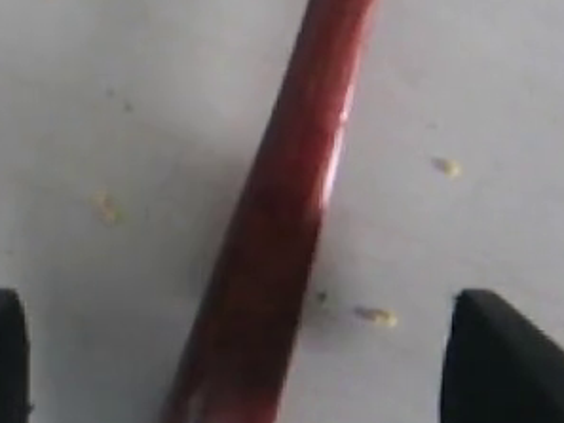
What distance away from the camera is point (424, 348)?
0.138 m

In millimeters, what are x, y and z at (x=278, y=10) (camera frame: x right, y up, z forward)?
(0, 27, 124)

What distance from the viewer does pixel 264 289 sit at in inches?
5.20

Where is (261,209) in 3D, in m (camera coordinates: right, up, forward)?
(-0.003, 0.000, 0.130)

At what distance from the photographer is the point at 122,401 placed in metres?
0.139

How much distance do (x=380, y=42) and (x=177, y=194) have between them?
3.5 cm

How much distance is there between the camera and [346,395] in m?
0.140

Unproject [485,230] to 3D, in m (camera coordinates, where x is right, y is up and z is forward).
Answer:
(0.028, -0.002, 0.134)

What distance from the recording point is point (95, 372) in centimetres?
13.8

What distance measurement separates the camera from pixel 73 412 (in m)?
0.139

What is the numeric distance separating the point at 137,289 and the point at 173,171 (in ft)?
0.059

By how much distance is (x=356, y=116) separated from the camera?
12.8 cm

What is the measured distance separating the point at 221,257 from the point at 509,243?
0.041 m

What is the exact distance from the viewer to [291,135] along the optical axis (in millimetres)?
128

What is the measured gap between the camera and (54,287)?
13.4cm

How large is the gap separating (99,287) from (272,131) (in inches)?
1.31
